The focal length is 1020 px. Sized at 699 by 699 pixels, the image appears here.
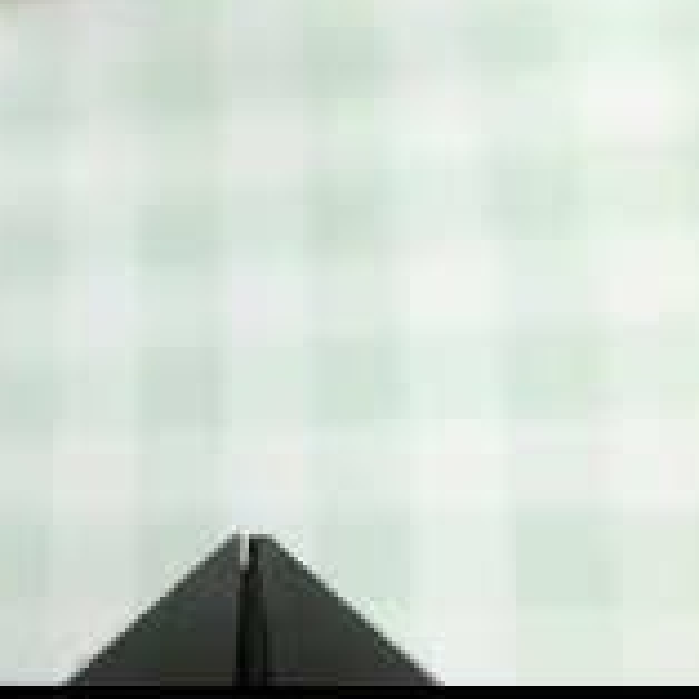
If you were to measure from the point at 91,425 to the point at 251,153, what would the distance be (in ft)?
0.512

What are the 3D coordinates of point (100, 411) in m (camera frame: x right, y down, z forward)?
(-0.120, 0.030, 0.483)

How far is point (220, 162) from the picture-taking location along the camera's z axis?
51.0cm

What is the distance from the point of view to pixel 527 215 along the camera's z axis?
1.534ft

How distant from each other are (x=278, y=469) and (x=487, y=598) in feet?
0.345

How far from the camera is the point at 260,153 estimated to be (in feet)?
1.662

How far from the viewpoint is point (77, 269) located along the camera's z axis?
0.508 metres

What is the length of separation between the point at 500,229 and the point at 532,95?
0.065m

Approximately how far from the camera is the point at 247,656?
173 mm

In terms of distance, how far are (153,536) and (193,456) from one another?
0.041 m

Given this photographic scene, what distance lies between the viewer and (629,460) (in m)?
0.428

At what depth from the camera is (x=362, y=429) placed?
1.489 feet

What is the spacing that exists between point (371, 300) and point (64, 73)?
0.720 feet

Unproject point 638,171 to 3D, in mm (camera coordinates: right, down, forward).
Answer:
(124, -77, 461)

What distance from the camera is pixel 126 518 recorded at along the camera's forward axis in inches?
18.29

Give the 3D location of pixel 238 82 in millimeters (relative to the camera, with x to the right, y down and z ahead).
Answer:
(-57, -137, 521)

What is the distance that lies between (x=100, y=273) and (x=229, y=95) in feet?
0.369

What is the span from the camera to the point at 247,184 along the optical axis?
0.504 meters
